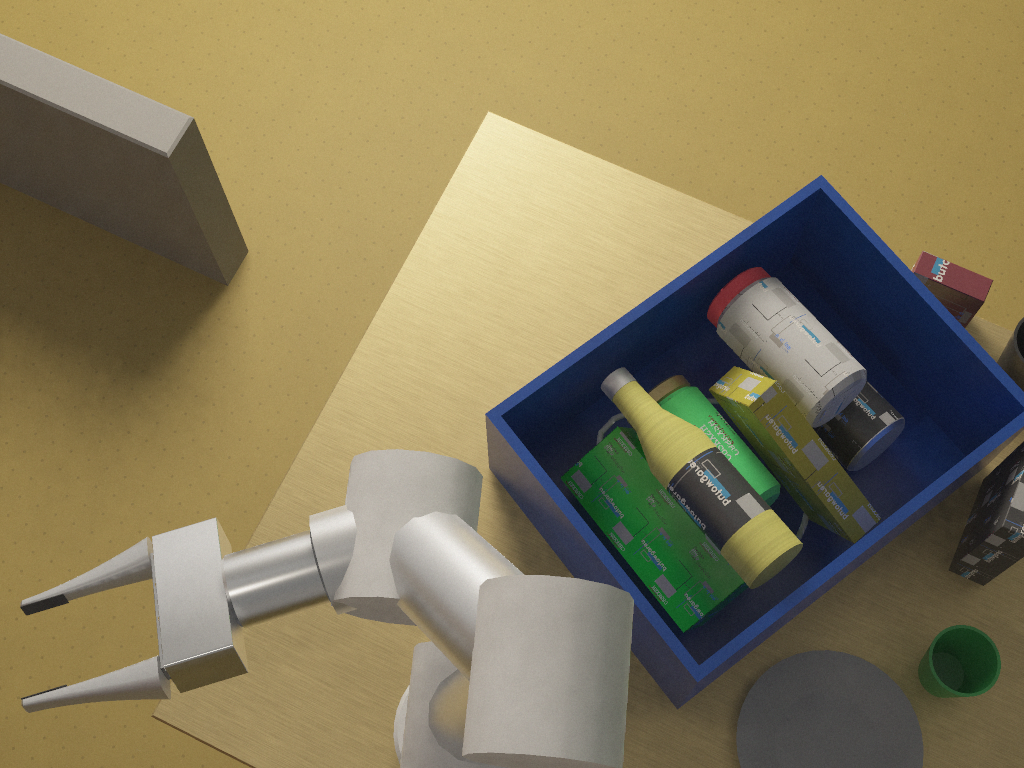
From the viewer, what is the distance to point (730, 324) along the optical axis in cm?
139.2

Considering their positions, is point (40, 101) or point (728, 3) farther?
point (728, 3)

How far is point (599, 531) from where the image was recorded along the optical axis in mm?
1450

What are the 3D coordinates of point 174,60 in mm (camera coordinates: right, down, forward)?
(-550, -527, 2386)

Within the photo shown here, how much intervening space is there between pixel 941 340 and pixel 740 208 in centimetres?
94.7

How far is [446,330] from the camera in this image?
152.8 centimetres

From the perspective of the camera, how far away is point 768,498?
1.347 meters

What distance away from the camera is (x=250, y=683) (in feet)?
4.607

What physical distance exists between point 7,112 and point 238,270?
0.422m

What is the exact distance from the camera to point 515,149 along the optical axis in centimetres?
160.1

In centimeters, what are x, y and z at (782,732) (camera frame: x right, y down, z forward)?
(25.5, 32.9, 138.1)

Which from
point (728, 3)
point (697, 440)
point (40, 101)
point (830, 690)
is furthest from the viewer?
point (728, 3)

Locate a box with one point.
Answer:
[653,531]

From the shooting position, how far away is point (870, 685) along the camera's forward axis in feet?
4.552

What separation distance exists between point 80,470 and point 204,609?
107.7 centimetres

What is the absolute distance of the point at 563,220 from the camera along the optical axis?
5.154 feet

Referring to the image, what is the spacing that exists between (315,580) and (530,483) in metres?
0.258
